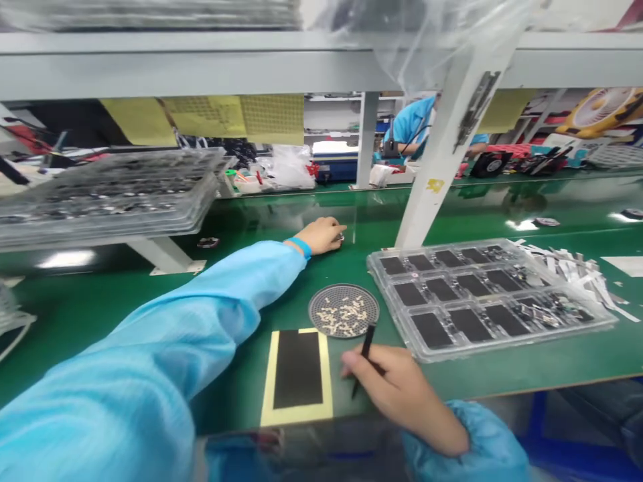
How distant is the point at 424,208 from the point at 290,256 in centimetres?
24.6

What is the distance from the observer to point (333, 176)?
78.5cm

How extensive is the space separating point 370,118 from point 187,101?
0.473 metres

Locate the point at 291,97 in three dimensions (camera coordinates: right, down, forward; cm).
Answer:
(-7.3, -47.5, 51.9)

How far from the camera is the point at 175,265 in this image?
1.479ft

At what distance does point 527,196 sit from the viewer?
0.937 m

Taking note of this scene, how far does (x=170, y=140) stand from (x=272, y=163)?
0.309 metres

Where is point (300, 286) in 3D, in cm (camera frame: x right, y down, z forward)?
(-3.7, 11.3, 39.7)

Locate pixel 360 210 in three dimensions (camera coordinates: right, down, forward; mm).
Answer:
(172, -176, 891)

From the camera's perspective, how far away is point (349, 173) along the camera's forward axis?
77.0 cm

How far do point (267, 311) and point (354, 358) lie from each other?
0.186 m

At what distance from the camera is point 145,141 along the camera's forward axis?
0.597 meters

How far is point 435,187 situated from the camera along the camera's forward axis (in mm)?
305

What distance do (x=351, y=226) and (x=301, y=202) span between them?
0.274 m

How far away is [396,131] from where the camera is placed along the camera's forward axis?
78.8cm

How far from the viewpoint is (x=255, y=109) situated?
21.47 inches

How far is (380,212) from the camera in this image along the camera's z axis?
0.873 m

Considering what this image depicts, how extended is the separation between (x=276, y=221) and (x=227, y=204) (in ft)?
0.708
